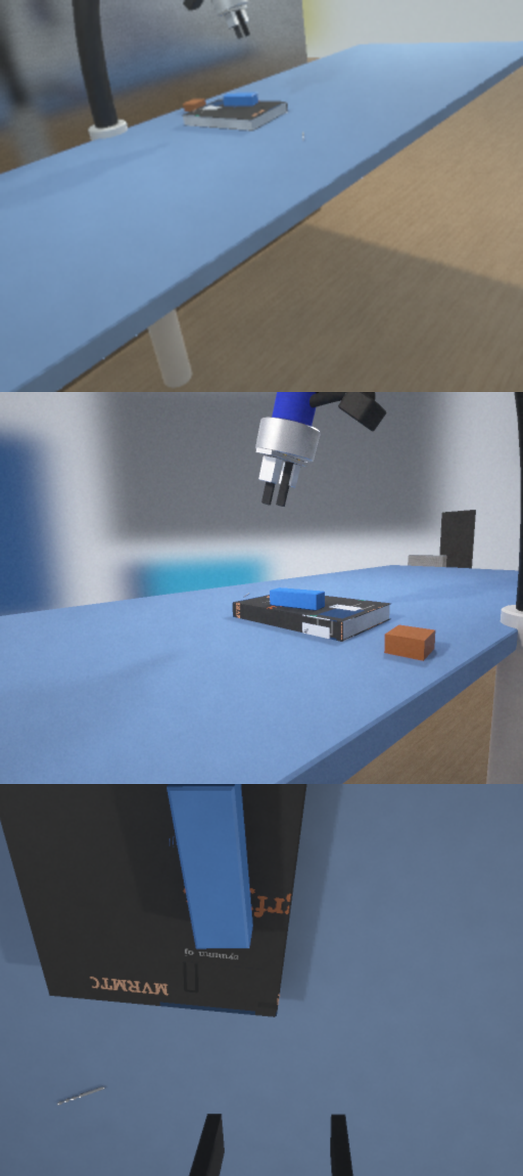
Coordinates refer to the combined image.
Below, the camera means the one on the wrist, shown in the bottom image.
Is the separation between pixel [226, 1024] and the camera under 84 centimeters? yes
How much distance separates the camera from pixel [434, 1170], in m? 0.462 meters
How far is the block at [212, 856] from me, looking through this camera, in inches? 8.6 inches
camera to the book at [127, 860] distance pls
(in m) 0.249 meters
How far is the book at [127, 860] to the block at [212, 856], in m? 0.055 meters
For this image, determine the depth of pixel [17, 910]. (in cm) 30.3 centimeters
